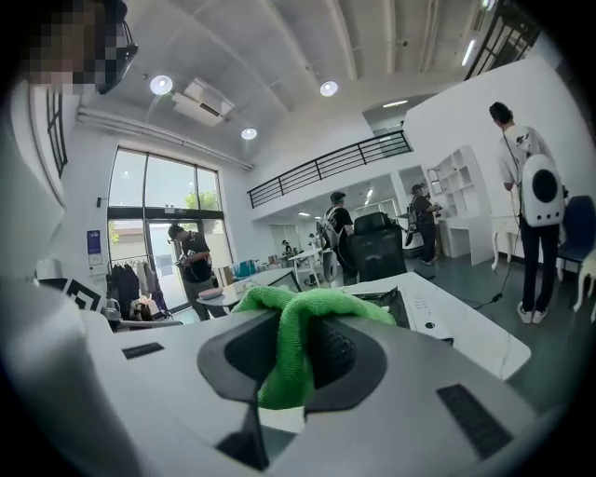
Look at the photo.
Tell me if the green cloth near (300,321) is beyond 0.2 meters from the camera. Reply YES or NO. NO
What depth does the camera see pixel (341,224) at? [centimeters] About 173.3 centimeters.
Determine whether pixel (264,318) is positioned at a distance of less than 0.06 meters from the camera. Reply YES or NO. NO
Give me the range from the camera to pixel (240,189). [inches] Approximately 205.4 inches.
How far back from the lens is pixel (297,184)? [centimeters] Pixel (297,184) sits about 473.8 centimeters away.
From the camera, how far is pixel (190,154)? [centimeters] Estimated at 346.7 centimeters.
